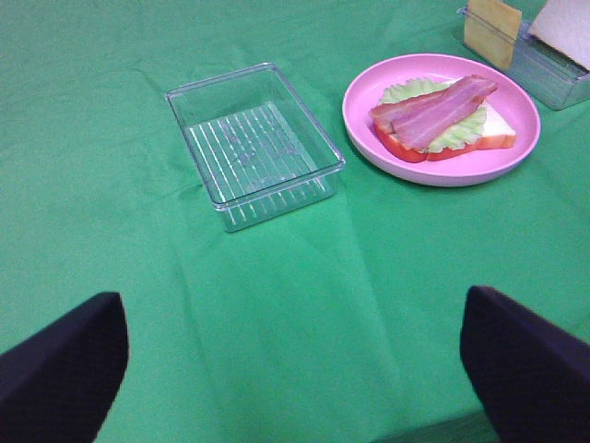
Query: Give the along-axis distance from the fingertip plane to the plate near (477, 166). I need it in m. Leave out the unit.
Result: 0.356
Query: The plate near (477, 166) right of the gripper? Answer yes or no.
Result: Yes
